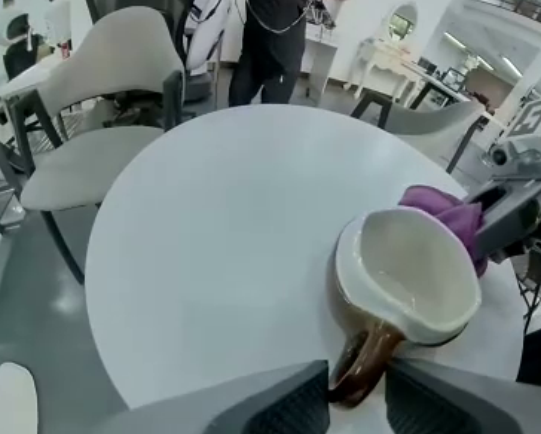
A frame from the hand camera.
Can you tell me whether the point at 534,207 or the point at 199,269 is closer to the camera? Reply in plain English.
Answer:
That's the point at 534,207.
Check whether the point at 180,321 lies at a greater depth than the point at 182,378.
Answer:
Yes.
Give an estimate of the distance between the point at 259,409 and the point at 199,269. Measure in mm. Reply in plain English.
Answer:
Approximately 197 millimeters.
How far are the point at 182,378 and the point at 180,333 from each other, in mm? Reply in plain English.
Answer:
My estimate is 39 millimeters.
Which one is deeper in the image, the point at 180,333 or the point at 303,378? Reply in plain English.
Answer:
The point at 180,333 sits farther back.
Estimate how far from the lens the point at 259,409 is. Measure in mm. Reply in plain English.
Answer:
Estimated at 58 millimeters.
